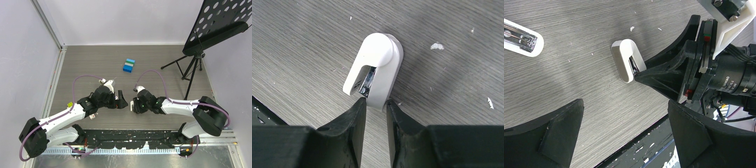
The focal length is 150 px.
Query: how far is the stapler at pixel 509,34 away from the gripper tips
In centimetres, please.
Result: 14.2 centimetres
